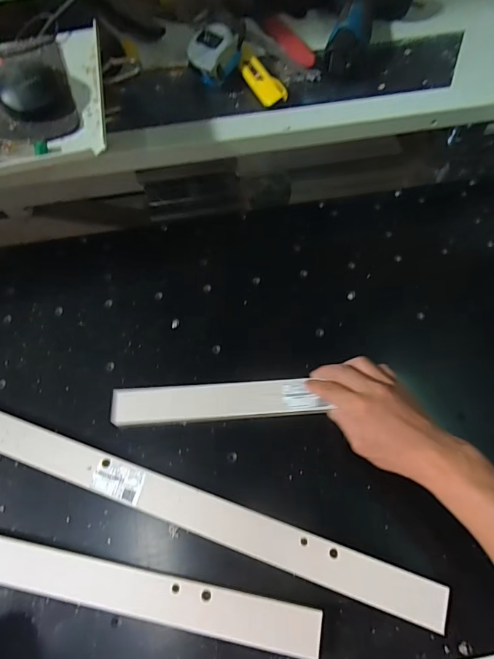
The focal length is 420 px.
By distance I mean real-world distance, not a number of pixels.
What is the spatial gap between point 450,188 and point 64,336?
0.64 meters

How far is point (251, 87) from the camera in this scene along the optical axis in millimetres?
571

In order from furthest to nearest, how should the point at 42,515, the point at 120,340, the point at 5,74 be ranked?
1. the point at 120,340
2. the point at 42,515
3. the point at 5,74

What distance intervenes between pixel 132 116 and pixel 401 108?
375 millimetres

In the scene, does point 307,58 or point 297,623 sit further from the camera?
point 307,58

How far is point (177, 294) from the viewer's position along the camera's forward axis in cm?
59.6

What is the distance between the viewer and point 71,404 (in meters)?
0.53

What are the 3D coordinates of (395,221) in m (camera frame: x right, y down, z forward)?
(0.229, -0.166, 0.647)

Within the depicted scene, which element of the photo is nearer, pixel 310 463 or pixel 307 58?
pixel 310 463

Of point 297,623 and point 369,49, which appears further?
point 369,49

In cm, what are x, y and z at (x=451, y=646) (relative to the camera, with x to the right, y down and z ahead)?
(20.3, 31.5, 41.7)

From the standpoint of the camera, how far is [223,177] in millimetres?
659

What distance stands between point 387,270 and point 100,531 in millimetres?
503

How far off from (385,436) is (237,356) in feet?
0.71

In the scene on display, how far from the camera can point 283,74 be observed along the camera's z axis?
59.8 cm

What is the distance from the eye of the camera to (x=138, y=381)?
541 millimetres

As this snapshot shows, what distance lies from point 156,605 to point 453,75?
0.76m

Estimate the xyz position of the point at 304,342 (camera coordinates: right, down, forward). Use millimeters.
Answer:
(78, 18, 564)

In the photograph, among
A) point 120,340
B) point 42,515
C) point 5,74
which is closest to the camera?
point 5,74

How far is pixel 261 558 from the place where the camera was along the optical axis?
17.25 inches

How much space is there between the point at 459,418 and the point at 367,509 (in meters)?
0.16

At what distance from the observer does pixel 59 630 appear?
43.2 centimetres

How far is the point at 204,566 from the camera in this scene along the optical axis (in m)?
0.45
